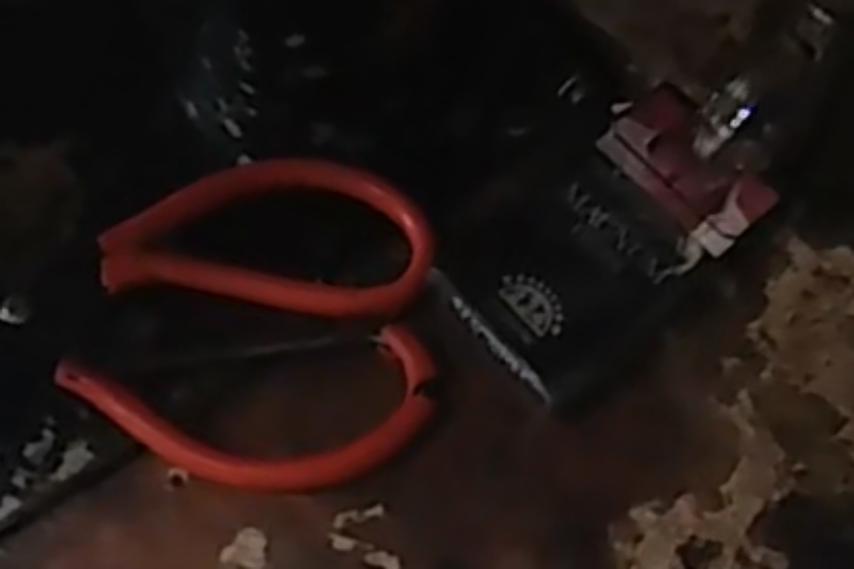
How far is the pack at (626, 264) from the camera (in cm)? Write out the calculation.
Edges: (469, 330), (696, 114)
Physical span ≈ 9.2 cm
Apparent span = √((696 − 469)² + (330 − 114)²) = 313 px
Focal length ≈ 1280 px
Depth = focal length × physical span / apparent span = 1280 × 9.2 / 313 = 37.6 cm
